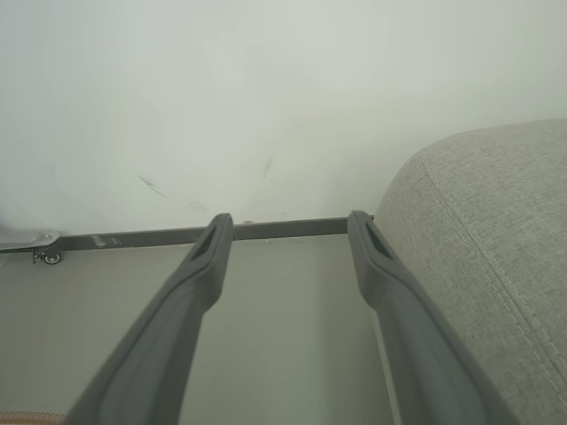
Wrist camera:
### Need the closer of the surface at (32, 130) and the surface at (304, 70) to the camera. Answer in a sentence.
It looks like the surface at (304, 70) is nearer.

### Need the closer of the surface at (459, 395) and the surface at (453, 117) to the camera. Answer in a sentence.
It looks like the surface at (459, 395) is nearer.

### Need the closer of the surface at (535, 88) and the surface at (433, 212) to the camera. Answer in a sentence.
It looks like the surface at (433, 212) is nearer.

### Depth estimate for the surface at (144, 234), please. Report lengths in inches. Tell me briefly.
Approximately 28.2 inches.

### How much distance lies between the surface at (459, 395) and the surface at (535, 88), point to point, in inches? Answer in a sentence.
I'd say 24.7 inches.

